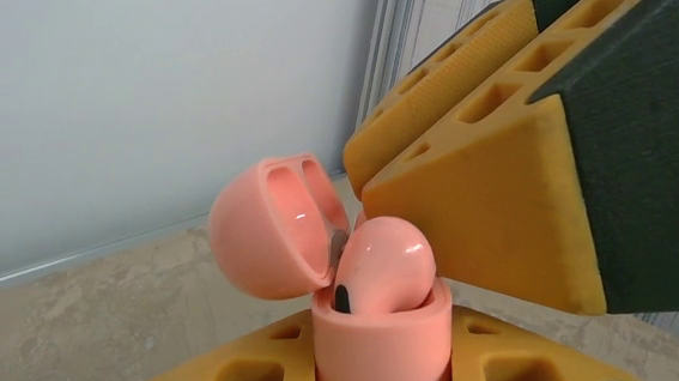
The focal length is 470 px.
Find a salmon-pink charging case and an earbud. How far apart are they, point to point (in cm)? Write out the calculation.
Salmon-pink charging case: at (278, 219), depth ≈ 6.1 cm
Earbud: at (387, 267), depth ≈ 6.7 cm
Offset in the image plane ≈ 1.6 cm
Depth offset = 6.7 − 6.1 = 0.6 cm
Straight-line distance = √(offset in the image plane² + depth offset²) = √(1.6² + 0.6²) = 1.7 cm
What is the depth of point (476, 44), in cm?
11.6
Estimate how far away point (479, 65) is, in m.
0.116
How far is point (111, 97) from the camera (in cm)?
58.4
